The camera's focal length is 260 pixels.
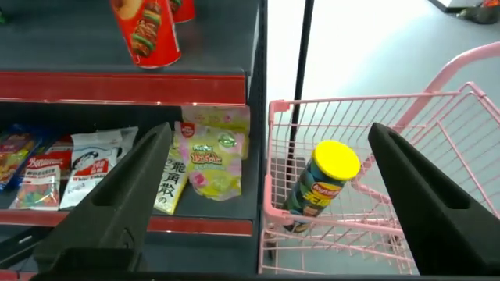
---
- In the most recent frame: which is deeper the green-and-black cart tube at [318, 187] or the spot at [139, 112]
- The spot at [139, 112] is farther.
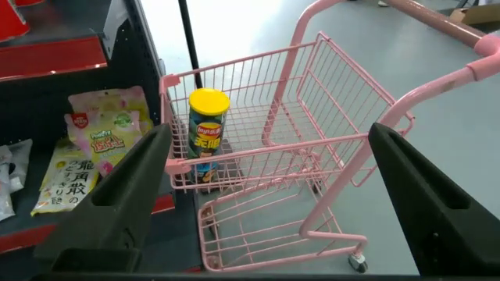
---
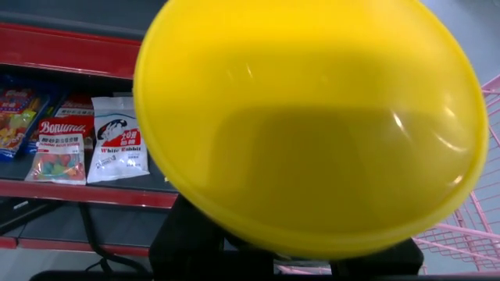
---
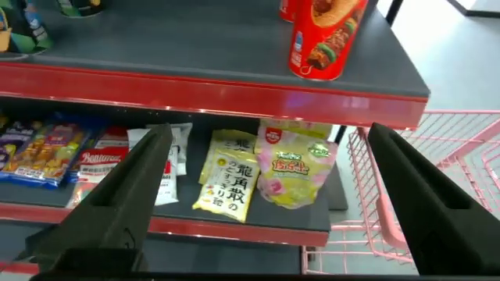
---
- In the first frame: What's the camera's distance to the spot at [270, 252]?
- Looks like 101.7 centimeters.
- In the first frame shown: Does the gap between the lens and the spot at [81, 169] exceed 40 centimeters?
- Yes
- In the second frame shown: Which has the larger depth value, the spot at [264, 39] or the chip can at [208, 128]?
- The farther one is the spot at [264, 39].
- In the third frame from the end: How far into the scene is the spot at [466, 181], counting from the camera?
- That's 137.7 centimeters.
